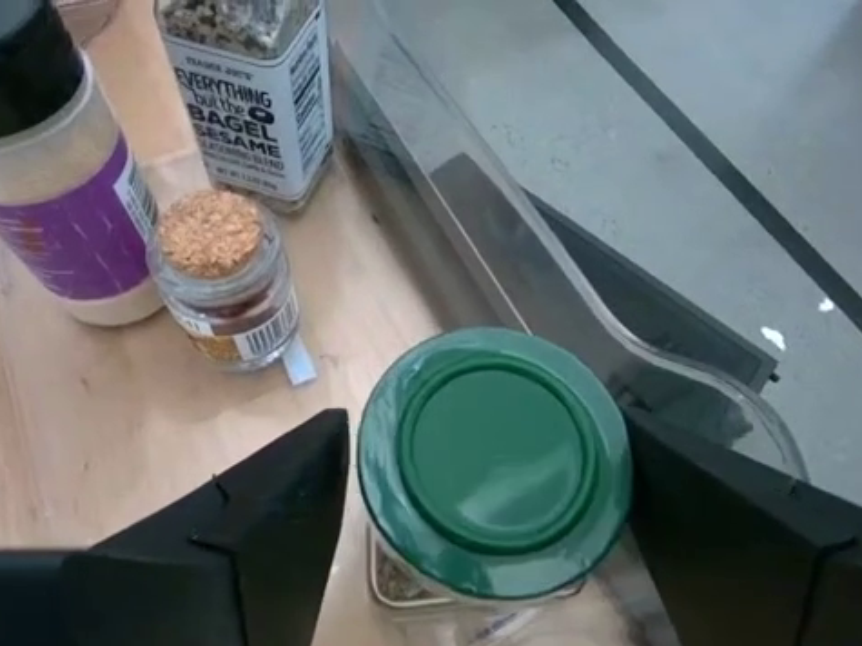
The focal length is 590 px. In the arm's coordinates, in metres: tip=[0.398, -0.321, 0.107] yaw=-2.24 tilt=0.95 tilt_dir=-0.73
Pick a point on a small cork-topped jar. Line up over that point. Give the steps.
Small cork-topped jar: pixel (218, 273)
Where the gripper would land: (478, 428)
Offset right in the image ≈ -0.067 m
Offset up in the image ≈ 0.063 m
Image right, in the arm's axes = (cos(yaw), sin(yaw)) = (cos(-2.24), sin(-2.24)) = (-0.620, -0.784)
Image up, in the arm's axes = (-sin(yaw), cos(yaw)) = (0.784, -0.620)
Move = offset right × image right + offset up × image up = -0.067 × (-0.620, -0.784) + 0.063 × (0.784, -0.620) = (0.091, 0.013) m
Goal = tip + move = (0.398, -0.321) + (0.091, 0.013) = (0.489, -0.308) m
Distance to move = √(0.091² + 0.013²) = 0.092 m
Lined up before moving (within 0.02 m)? 0.092 ≥ 0.02, so no
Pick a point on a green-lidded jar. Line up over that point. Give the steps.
Green-lidded jar: pixel (494, 452)
Where the gripper would land: (478, 428)
Offset right in the image ≈ -0.001 m
Offset up in the image ≈ -0.011 m
Image right, in the arm's axes = (cos(yaw), sin(yaw)) = (cos(-2.24), sin(-2.24)) = (-0.620, -0.784)
Image up, in the arm's axes = (-sin(yaw), cos(yaw)) = (0.784, -0.620)
Move = offset right × image right + offset up × image up = -0.001 × (-0.620, -0.784) + (-0.011) × (0.784, -0.620) = (-0.008, 0.008) m
Goal = tip + move = (0.398, -0.321) + (-0.008, 0.008) = (0.390, -0.313) m
Distance to move = √((-0.008)² + 0.008²) = 0.011 m
Lined up before moving (within 0.02 m)? 0.011 < 0.02, so yes
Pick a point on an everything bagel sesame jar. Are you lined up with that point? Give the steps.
Everything bagel sesame jar: pixel (247, 91)
Where the gripper would land: (478, 428)
Offset right in the image ≈ -0.066 m
Offset up in the image ≈ 0.124 m
Image right, in the arm's axes = (cos(yaw), sin(yaw)) = (cos(-2.24), sin(-2.24)) = (-0.620, -0.784)
Image up, in the arm's axes = (-sin(yaw), cos(yaw)) = (0.784, -0.620)
Move = offset right × image right + offset up × image up = -0.066 × (-0.620, -0.784) + 0.124 × (0.784, -0.620) = (0.138, -0.025) m
Goal = tip + move = (0.398, -0.321) + (0.138, -0.025) = (0.536, -0.346) m
Distance to move = √(0.138² + (-0.025)²) = 0.140 m
Lined up (within 0.02 m)? 0.140 ≥ 0.02, so no
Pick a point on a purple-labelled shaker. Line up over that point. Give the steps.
Purple-labelled shaker: pixel (20, 164)
Where the gripper would land: (478, 428)
Offset right in the image ≈ -0.111 m
Offset up in the image ≈ 0.070 m
Image right, in the arm's axes = (cos(yaw), sin(yaw)) = (cos(-2.24), sin(-2.24)) = (-0.620, -0.784)
Image up, in the arm's axes = (-sin(yaw), cos(yaw)) = (0.784, -0.620)
Move = offset right × image right + offset up × image up = -0.111 × (-0.620, -0.784) + 0.070 × (0.784, -0.620) = (0.124, 0.044) m
Goal = tip + move = (0.398, -0.321) + (0.124, 0.044) = (0.522, -0.277) m
Distance to move = √(0.124² + 0.044²) = 0.132 m
Lined up before moving (within 0.02 m)? 0.132 ≥ 0.02, so no
